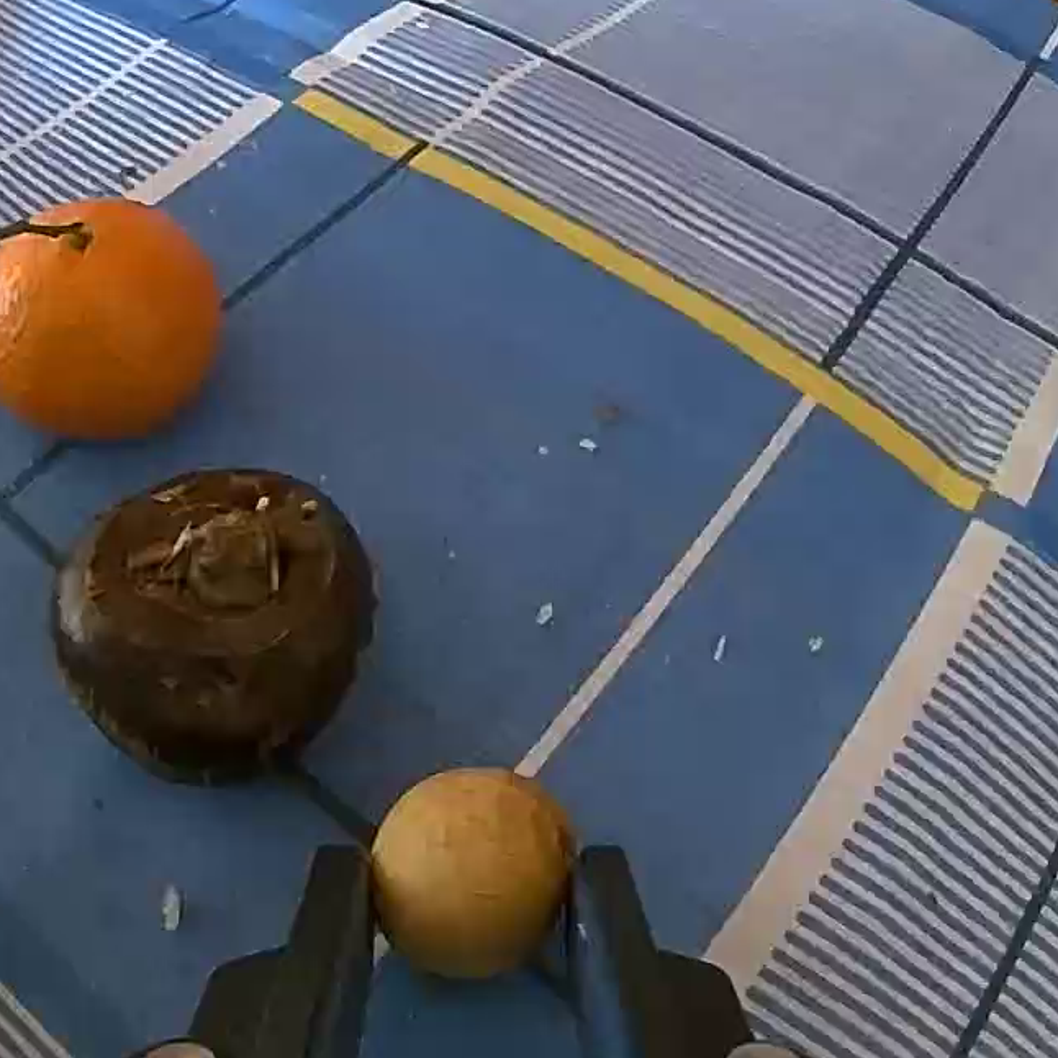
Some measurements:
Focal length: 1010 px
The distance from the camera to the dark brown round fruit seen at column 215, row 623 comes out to 5.0 in.
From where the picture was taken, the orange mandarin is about 5.6 in away.
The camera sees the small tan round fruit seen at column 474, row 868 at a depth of 4.4 in.
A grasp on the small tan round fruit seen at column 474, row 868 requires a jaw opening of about 0.9 in.
